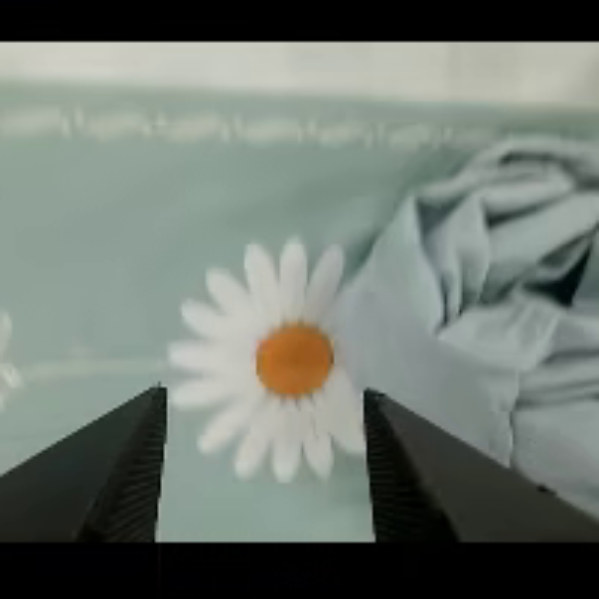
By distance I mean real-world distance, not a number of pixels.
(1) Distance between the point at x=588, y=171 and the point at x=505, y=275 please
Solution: 7.1 cm
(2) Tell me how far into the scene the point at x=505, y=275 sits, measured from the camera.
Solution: 36.3 cm
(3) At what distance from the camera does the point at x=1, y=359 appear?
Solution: 29.9 cm
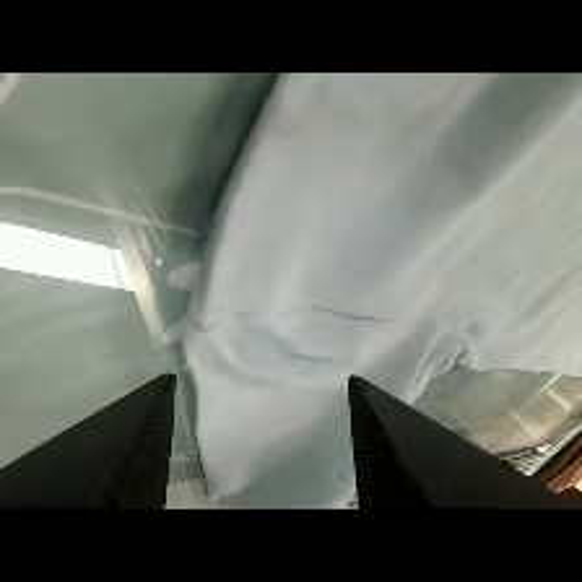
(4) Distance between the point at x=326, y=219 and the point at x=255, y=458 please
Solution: 16.0 cm
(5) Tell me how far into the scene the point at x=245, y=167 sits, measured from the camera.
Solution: 19.0 cm
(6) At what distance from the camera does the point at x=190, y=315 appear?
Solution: 21.9 cm
